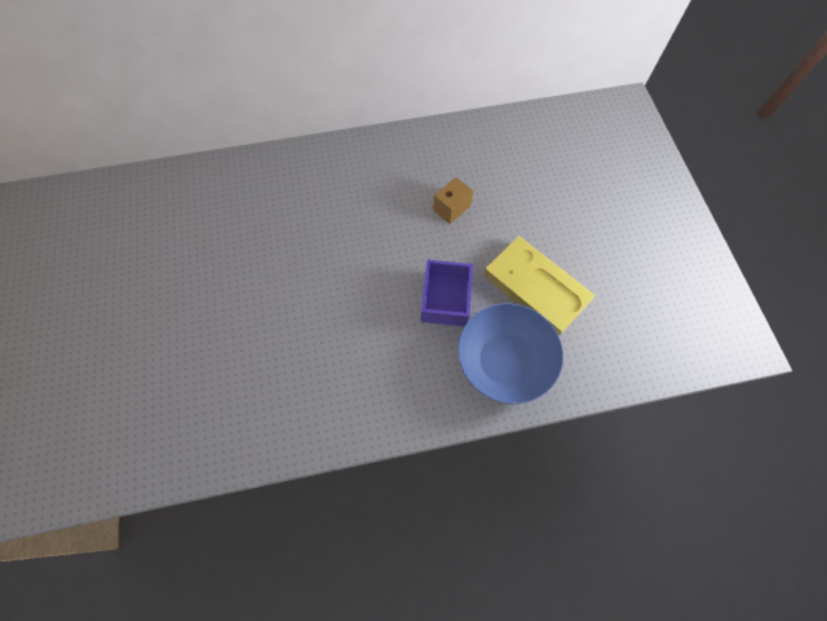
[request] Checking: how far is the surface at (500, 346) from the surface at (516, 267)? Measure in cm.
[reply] 18.5
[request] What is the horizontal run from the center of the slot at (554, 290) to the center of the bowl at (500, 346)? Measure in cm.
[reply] 19.0
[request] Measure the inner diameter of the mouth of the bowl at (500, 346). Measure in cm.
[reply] 21.2
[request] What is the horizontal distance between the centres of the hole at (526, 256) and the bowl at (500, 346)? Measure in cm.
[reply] 24.4
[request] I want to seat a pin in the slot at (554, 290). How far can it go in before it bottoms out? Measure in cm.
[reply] 0.8
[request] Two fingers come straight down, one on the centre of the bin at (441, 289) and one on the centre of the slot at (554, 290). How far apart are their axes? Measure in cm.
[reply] 24.1
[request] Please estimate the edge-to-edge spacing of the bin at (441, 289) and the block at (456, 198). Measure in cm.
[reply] 13.6
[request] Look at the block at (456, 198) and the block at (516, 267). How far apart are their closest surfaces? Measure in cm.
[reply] 14.9
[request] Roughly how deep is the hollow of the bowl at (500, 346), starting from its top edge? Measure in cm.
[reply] 5.9
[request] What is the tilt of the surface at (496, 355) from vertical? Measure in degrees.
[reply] 90
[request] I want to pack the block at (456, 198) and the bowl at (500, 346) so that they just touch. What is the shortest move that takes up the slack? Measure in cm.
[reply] 25.5
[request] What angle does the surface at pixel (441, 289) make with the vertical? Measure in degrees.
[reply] 90
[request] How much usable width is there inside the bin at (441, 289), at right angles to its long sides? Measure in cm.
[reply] 8.9
